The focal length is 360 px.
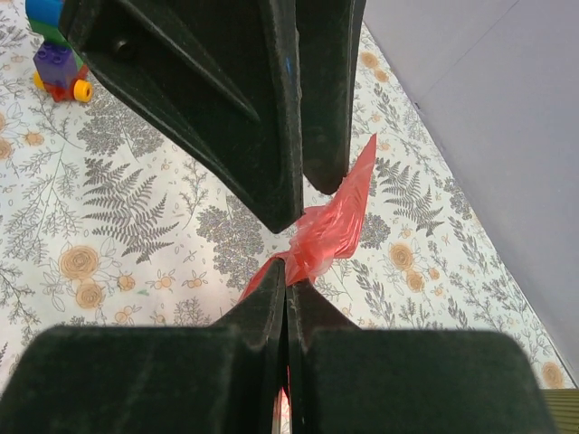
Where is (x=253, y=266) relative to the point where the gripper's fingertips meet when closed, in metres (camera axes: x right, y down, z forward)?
(-0.045, 0.039, 0.311)

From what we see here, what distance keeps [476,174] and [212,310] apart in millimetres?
485

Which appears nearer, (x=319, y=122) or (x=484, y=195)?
(x=319, y=122)

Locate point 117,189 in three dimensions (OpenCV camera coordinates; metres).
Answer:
(-0.218, -0.040, 0.447)

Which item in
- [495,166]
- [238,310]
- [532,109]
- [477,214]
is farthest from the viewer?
[477,214]

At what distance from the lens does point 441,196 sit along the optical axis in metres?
0.598

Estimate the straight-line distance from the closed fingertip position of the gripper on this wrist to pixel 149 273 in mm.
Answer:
321

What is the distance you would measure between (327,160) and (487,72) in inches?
20.71

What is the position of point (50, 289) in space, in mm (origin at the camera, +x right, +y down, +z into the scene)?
(-263, 75, 385)

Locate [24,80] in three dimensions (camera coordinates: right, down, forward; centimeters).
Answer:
(-35.1, -18.7, 46.6)

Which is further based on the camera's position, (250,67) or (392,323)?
(392,323)

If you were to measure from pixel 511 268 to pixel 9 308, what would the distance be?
69.5 centimetres

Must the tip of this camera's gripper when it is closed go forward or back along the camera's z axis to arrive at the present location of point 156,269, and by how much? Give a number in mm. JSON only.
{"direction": "forward", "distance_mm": 276}

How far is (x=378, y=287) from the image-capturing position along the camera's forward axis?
0.500m

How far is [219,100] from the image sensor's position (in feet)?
0.339

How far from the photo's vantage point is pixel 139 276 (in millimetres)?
416

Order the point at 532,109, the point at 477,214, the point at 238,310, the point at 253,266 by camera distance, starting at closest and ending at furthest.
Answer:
the point at 238,310 < the point at 253,266 < the point at 532,109 < the point at 477,214

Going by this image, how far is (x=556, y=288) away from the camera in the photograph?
0.542 m

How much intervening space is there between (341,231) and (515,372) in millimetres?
110

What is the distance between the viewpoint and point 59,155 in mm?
442

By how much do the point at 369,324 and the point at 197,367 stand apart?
1.563 feet

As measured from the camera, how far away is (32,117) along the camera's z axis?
1.476 ft

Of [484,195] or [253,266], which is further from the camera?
[484,195]

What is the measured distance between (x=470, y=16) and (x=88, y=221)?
24.19 inches

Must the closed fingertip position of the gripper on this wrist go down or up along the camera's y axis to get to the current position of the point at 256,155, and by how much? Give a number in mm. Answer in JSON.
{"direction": "up", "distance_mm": 38}

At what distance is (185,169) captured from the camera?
48.4 cm

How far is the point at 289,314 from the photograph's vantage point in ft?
0.290
